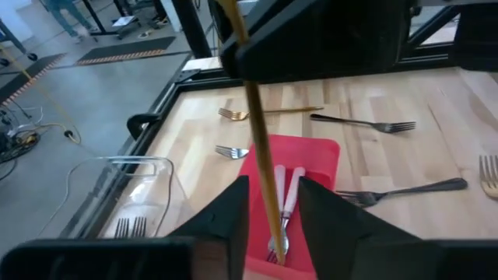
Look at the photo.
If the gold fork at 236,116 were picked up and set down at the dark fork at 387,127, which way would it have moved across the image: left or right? Right
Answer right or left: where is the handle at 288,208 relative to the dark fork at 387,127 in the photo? Left
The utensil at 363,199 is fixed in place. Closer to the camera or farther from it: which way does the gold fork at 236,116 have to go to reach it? Closer
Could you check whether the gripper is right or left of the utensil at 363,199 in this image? Left
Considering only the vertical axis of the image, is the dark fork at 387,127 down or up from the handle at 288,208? Up
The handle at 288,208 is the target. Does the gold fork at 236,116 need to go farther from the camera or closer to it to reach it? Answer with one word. Closer
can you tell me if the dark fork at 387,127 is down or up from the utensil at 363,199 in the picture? Up
